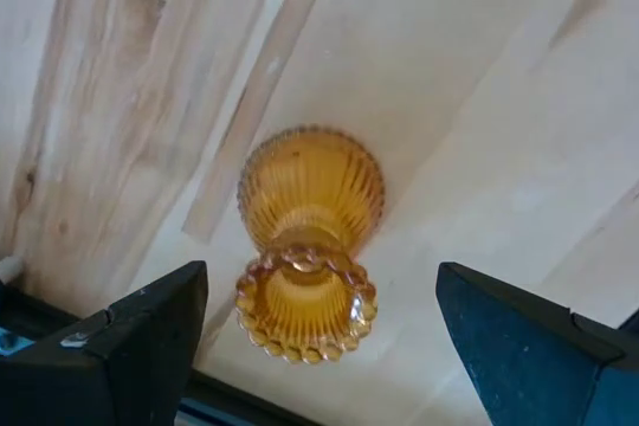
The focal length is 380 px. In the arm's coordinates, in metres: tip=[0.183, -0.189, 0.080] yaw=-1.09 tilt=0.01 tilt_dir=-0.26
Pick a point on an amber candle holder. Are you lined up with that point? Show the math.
Amber candle holder: at (310, 185)
Going straight down, the gripper lands at: (319, 272)
Offset right in the image ≈ 0.000 m
Offset up in the image ≈ 0.016 m
Image right, in the arm's axes = (cos(yaw), sin(yaw)) = (cos(-1.09), sin(-1.09)) = (0.462, -0.887)
Image up, in the arm's axes = (-sin(yaw), cos(yaw)) = (0.887, 0.462)
Move = offset right × image right + offset up × image up = 0.000 × (0.462, -0.887) + 0.016 × (0.887, 0.462) = (0.014, 0.007) m
Goal = tip + move = (0.183, -0.189) + (0.014, 0.007) = (0.197, -0.182) m
Distance to move = √(0.014² + 0.007²) = 0.016 m
Lined up (within 0.02 m)? 0.016 < 0.02, so yes
